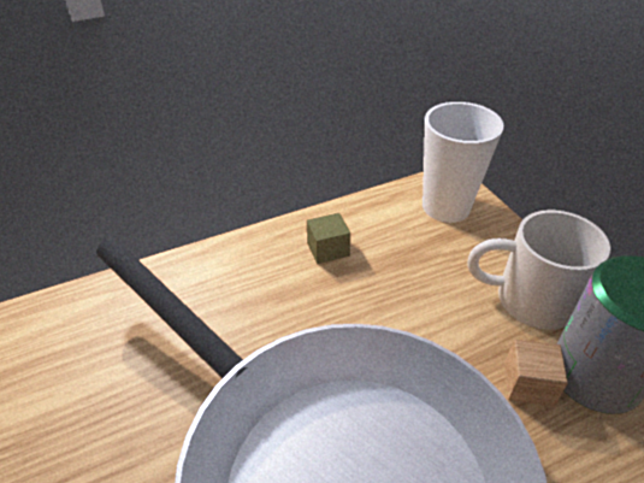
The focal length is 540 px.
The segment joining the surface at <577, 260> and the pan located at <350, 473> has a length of 11.3 inches.
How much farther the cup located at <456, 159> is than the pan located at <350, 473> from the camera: 5.5 inches.
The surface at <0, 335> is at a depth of 19.1 inches.
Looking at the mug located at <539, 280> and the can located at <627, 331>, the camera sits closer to the can.
